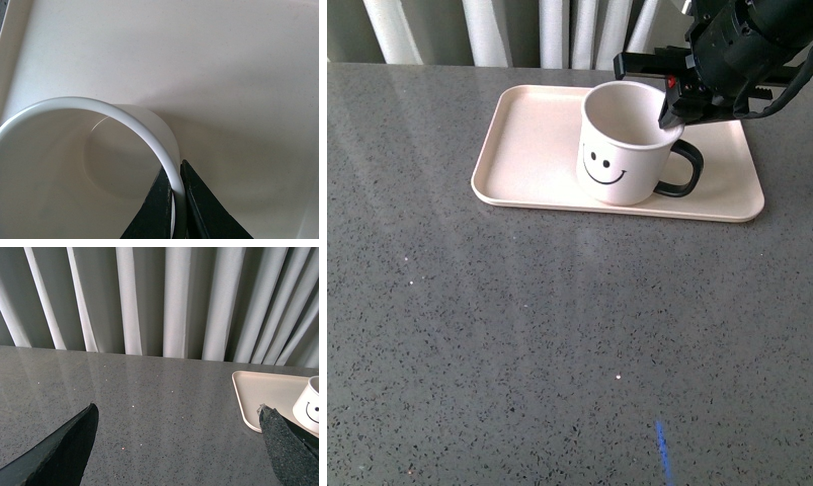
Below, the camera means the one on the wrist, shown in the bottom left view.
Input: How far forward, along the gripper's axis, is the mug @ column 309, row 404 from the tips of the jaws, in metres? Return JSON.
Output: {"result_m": 0.226}
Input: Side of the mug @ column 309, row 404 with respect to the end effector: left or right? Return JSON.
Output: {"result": "right"}
